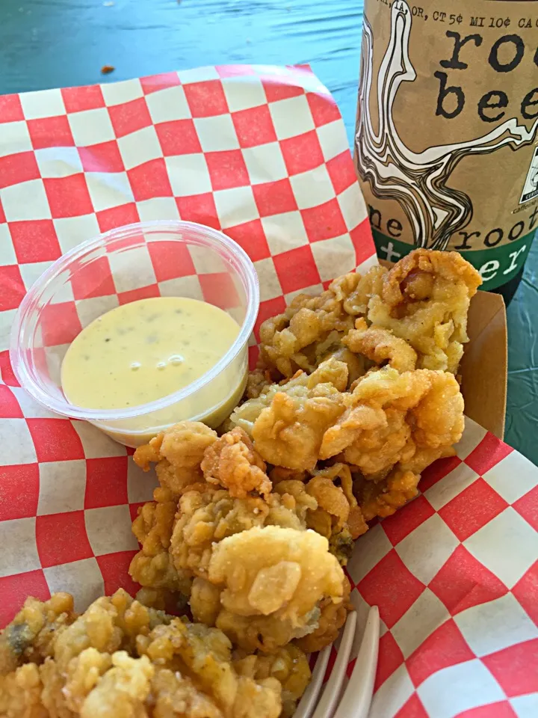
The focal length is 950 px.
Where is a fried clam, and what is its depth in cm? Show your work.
Location: (273, 585)
Edge pixels: (193, 609), (333, 557)
Span in the image = sqrt((333 - 193)^2 + (609 - 557)^2) = 149 px
Real span ≈ 3.2 cm
Distance = focal length * real span / span in the image = 950 * 3.2 / 149 = 20.4 cm
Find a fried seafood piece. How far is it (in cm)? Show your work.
Location: (229, 520)
Edge pixels: (171, 540), (311, 496)
Span in the image = sqrt((311 - 171)^2 + (540 - 496)^2) = 147 px
Real span ≈ 3.3 cm
Distance = focal length * real span / span in the image = 950 * 3.3 / 147 = 21.3 cm
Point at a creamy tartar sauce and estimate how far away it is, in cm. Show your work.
Location: (146, 352)
Edge pixels: (61, 381), (236, 322)
Span in the image = sqrt((236 - 61)^2 + (381 - 322)^2) = 185 px
Real span ≈ 5.4 cm
Distance = focal length * real span / span in the image = 950 * 5.4 / 185 = 27.7 cm
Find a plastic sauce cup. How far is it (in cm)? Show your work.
Location: (124, 283)
Edge pixels: (12, 362), (256, 277)
Span in the image = sqrt((256 - 12)^2 + (362 - 277)^2) = 258 px
Real span ≈ 7.9 cm
Distance = focal length * real span / span in the image = 950 * 7.9 / 258 = 29.1 cm
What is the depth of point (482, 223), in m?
0.274
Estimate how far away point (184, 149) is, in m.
0.304
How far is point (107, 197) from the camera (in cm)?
29.7
